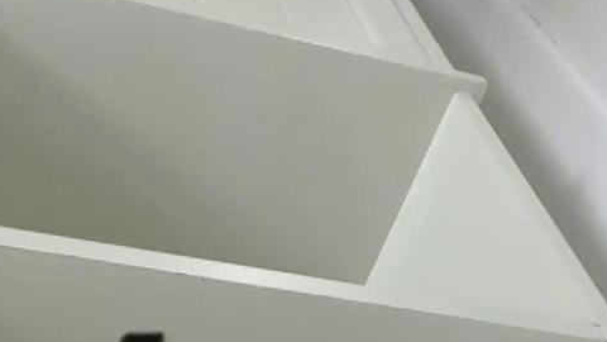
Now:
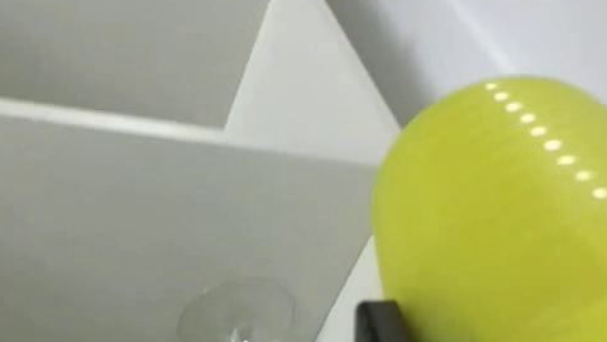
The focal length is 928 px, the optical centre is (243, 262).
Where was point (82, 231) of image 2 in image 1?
out of view
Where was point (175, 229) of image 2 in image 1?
out of view
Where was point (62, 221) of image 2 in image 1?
out of view
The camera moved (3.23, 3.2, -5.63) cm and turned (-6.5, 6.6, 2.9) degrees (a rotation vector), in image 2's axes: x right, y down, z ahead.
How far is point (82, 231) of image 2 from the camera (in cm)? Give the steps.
Match in image 1: out of view, so can't triangulate
Estimated depth: about 49.5 cm
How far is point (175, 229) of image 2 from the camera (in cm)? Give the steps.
Match in image 1: out of view, so can't triangulate
Estimated depth: about 50.9 cm
